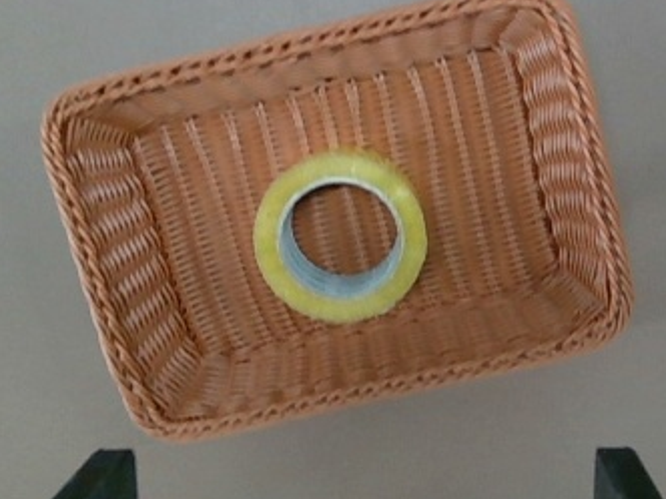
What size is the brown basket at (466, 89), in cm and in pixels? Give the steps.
Physical size: about 34.0 cm
Opposite edges: (80, 275), (604, 154)
Apparent size = sqrt((604 - 80)^2 + (275 - 154)^2) = 538 px
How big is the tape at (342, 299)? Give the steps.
Physical size: about 10.9 cm
Opposite edges: (258, 264), (419, 210)
Apparent size = sqrt((419 - 258)^2 + (264 - 210)^2) = 170 px
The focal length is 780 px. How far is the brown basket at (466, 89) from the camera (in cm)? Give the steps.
Depth = focal length * physical size / apparent size = 780 * 34.0 / 538 = 49.3 cm
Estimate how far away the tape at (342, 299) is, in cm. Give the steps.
Depth = focal length * physical size / apparent size = 780 * 10.9 / 170 = 50.0 cm
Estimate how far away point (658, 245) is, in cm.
56.3
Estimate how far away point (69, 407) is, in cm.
56.9
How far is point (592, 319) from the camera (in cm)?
51.0
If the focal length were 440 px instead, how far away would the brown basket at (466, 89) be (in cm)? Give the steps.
Depth = focal length * physical size / apparent size = 440 * 34.0 / 538 = 27.8 cm
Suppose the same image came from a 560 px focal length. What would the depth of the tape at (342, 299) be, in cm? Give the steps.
Depth = focal length * physical size / apparent size = 560 * 10.9 / 170 = 35.9 cm
